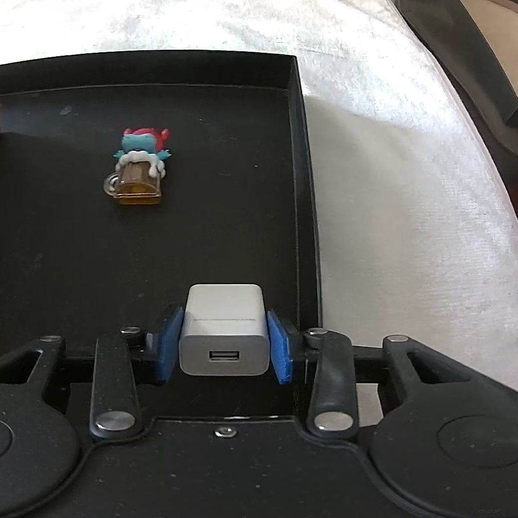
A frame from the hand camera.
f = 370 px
Q: If the white plug were picked up and set down at the beer-mug figurine, which way would it have moved across the image: left or right?
A: Left
Q: How does the beer-mug figurine compare with the white plug in distance from the camera? Answer farther or closer.
A: Farther
Q: if the fingers only open to 50 mm, is the beer-mug figurine too wide for them?
A: No
